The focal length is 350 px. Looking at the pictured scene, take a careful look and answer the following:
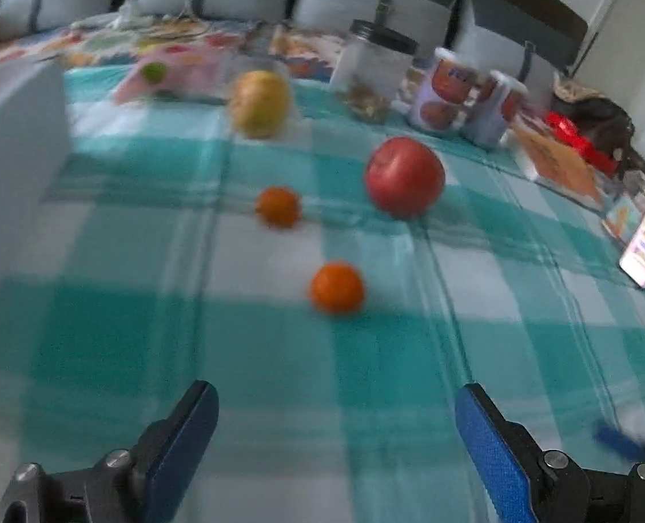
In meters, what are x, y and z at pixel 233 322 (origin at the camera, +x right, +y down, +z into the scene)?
(-0.052, 0.034, 0.197)

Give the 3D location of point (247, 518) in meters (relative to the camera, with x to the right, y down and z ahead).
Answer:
(-0.036, 0.118, 0.130)

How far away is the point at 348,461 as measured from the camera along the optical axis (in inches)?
6.29

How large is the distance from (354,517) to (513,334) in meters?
0.19

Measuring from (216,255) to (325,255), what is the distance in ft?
0.25

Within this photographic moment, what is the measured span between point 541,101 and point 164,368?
156.9cm

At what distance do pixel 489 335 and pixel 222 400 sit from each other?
19.2 centimetres

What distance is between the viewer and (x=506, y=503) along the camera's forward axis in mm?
64

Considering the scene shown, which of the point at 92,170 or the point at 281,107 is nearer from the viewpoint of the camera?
the point at 92,170

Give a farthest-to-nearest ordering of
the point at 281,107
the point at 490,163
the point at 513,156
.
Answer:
1. the point at 513,156
2. the point at 490,163
3. the point at 281,107

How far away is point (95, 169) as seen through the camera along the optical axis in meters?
0.25

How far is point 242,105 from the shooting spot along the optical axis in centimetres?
29.7

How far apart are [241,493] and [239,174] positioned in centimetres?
23.4

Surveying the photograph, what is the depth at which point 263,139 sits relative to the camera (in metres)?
0.33

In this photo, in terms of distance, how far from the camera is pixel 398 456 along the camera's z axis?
16.6 cm

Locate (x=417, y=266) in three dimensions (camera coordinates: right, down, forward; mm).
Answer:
(73, 3, 266)

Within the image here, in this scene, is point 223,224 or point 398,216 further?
point 398,216

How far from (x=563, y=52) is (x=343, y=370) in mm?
1670

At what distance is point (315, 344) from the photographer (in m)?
0.20

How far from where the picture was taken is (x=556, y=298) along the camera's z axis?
0.29 m

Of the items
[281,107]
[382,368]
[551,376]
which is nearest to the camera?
[382,368]

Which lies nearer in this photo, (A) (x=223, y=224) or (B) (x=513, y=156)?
(A) (x=223, y=224)

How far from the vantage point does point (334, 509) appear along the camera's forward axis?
141 mm
